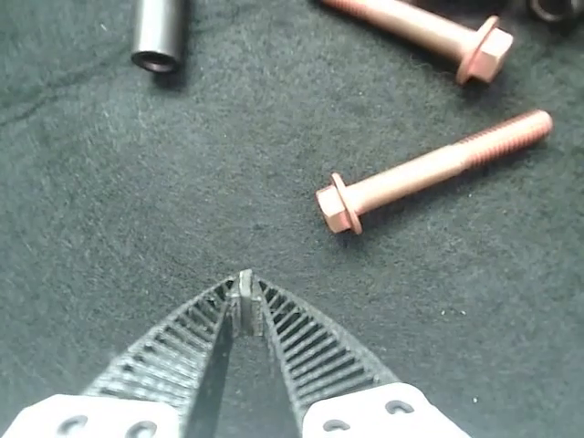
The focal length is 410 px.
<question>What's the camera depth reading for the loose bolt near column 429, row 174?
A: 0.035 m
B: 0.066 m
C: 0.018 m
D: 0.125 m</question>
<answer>D</answer>
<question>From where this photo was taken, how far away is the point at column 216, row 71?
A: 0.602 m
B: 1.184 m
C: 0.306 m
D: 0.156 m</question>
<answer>D</answer>
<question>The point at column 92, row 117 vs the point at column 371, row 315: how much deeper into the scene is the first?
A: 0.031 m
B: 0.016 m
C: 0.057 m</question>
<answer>A</answer>
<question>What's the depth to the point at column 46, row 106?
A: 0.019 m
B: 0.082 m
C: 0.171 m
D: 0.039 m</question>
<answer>C</answer>
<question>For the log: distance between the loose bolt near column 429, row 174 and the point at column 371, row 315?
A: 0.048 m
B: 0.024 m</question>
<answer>A</answer>
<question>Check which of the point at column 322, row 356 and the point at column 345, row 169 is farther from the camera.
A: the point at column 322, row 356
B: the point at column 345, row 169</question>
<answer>B</answer>
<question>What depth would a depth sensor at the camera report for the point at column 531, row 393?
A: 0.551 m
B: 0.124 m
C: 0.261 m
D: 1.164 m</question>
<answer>B</answer>
